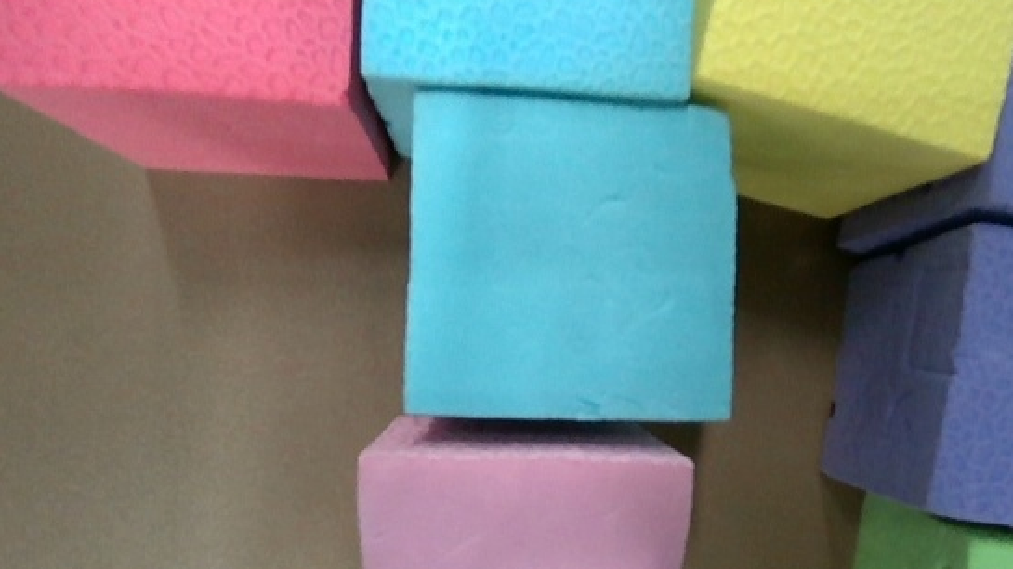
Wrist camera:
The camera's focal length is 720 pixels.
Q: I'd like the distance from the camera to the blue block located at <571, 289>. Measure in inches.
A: Roughly 5.1 in
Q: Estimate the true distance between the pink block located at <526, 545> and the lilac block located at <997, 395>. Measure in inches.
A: Roughly 3.8 in
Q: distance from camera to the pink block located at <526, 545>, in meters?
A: Roughly 0.126 m
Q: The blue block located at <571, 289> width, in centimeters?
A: Roughly 5.8 cm
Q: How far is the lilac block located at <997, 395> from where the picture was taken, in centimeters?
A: Roughly 14.0 cm
